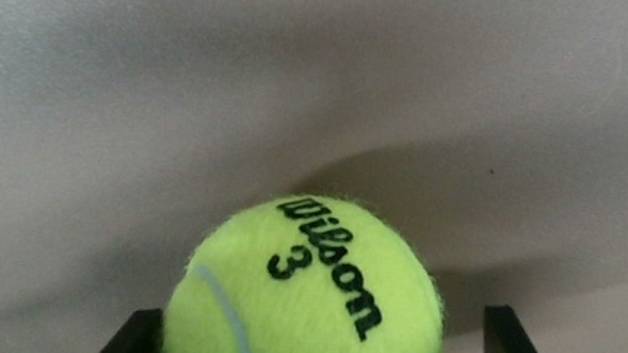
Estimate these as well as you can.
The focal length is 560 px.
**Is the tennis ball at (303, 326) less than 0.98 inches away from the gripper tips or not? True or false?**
False

